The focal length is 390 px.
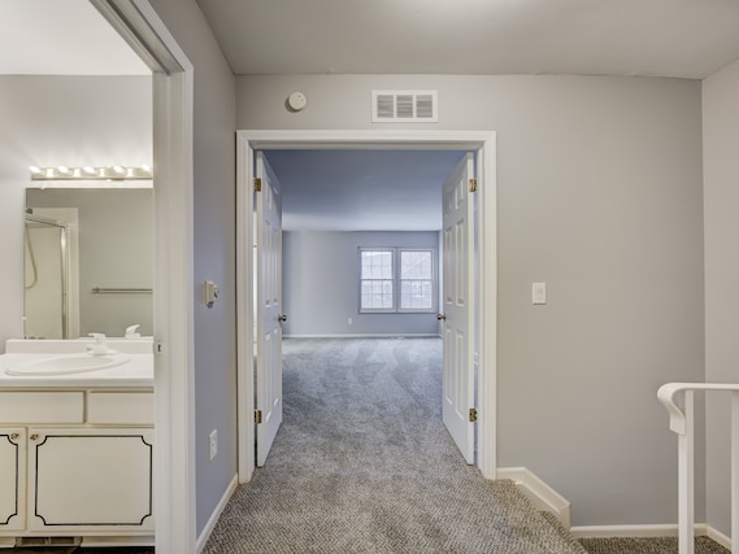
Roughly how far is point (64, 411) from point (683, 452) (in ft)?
7.82

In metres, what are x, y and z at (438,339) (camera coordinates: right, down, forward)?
(1.43, 1.30, 8.24)

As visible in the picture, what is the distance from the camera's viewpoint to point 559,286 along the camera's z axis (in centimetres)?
232

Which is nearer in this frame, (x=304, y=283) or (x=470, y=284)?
(x=470, y=284)

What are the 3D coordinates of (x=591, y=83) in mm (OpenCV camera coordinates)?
(1309, -1142, 2343)

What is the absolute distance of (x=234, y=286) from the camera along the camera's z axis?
87.8 inches

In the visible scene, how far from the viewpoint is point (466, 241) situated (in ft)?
8.39

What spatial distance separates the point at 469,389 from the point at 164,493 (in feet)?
5.62

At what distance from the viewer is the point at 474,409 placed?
7.97ft

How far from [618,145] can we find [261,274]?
228cm

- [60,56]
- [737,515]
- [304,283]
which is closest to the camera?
[737,515]

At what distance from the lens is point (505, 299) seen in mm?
2299

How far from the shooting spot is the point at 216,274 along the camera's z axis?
192cm

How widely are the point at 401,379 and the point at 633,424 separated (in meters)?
2.70

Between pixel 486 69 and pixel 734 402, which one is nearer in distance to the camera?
pixel 734 402

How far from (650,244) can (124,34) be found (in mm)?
2763

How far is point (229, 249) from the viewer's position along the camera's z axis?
214 centimetres

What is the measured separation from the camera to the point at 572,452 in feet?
7.69

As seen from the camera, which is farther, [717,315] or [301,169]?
[301,169]

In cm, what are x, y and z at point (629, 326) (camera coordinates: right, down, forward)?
(154, 29, 235)

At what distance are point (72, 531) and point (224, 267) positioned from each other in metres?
1.31

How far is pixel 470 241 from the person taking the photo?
8.12 ft

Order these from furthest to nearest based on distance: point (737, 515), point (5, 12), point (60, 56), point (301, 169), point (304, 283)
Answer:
1. point (304, 283)
2. point (301, 169)
3. point (60, 56)
4. point (5, 12)
5. point (737, 515)
